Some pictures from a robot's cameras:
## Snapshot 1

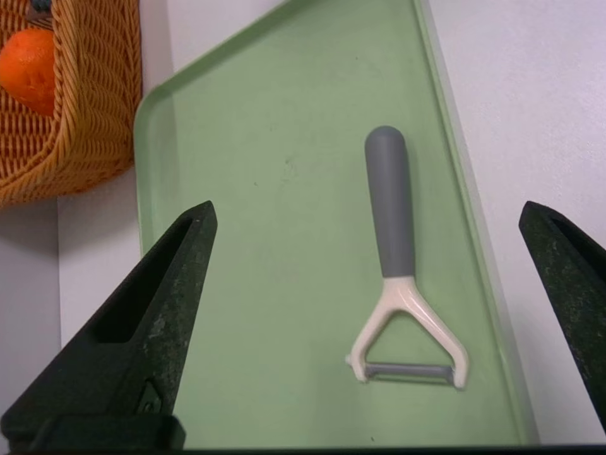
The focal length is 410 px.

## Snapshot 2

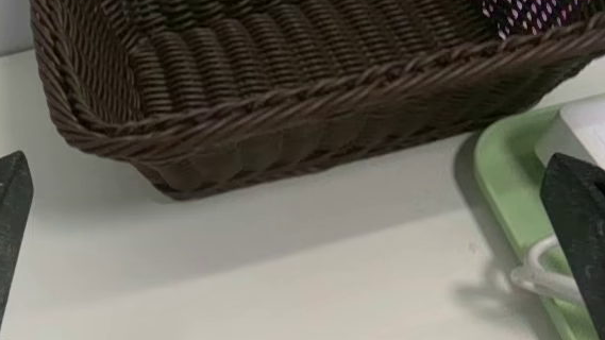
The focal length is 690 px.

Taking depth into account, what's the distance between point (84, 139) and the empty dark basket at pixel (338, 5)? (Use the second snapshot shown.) Straight line: 23.5 centimeters.
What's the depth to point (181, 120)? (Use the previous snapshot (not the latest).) Somewhere near 35.2 centimeters.
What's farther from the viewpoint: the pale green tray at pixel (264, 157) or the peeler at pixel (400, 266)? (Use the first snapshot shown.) That would be the pale green tray.
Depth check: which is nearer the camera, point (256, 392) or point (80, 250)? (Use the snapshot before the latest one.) Should be point (256, 392).
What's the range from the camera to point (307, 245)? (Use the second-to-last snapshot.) It's roughly 26.7 centimeters from the lens.
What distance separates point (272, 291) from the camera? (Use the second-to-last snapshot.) 28.0 centimeters.
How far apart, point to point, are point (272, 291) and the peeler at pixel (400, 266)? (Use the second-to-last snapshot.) It's about 10.1 centimeters.
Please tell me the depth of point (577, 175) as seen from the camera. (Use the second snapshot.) That's 11.5 centimeters.
